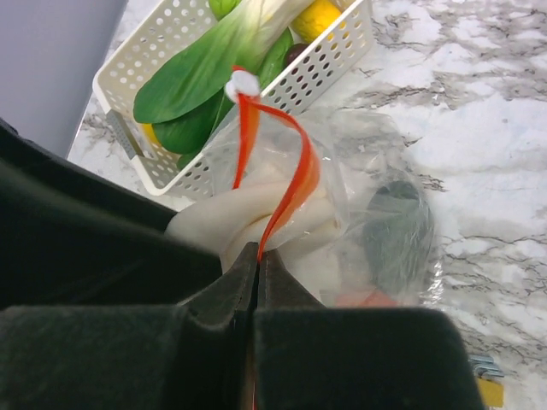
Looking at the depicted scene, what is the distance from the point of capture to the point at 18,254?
0.09 meters

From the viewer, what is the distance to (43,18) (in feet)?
1.68

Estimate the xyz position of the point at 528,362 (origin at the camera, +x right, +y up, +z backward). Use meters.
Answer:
(0.204, -0.126, -0.268)

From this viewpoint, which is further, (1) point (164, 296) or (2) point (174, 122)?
(2) point (174, 122)

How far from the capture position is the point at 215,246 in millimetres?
156

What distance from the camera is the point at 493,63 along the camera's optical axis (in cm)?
31.8

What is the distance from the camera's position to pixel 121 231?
10.7 cm

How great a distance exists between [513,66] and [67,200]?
0.38m

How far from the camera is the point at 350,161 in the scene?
357 mm

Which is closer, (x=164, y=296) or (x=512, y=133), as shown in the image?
(x=164, y=296)

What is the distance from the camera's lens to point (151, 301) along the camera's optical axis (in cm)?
12.3

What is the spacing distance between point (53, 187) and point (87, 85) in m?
0.56

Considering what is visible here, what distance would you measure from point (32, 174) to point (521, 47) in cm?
39.7

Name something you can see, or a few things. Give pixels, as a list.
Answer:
- zipper (297, 181)

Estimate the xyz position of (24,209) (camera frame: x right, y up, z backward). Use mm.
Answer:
(-65, -1, -86)

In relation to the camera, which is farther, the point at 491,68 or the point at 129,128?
the point at 129,128

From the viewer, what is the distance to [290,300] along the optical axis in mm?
84

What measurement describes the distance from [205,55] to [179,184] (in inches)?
5.10
